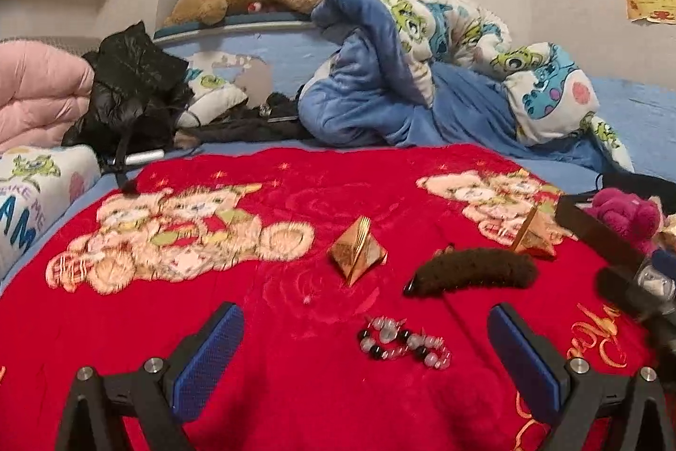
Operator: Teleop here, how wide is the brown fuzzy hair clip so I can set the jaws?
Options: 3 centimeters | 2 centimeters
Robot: 3 centimeters
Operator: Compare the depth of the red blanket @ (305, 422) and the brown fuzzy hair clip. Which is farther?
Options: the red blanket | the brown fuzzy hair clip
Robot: the brown fuzzy hair clip
